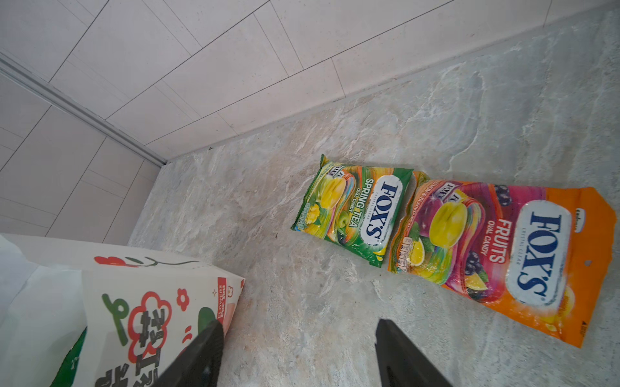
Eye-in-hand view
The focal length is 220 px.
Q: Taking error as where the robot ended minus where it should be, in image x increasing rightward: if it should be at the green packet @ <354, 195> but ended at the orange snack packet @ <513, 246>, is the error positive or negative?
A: positive
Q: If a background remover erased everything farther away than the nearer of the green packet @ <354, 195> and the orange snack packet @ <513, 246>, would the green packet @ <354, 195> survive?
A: no
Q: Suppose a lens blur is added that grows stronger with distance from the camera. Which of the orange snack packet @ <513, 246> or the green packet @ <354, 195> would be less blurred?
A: the orange snack packet
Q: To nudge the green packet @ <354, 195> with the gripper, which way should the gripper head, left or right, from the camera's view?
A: right
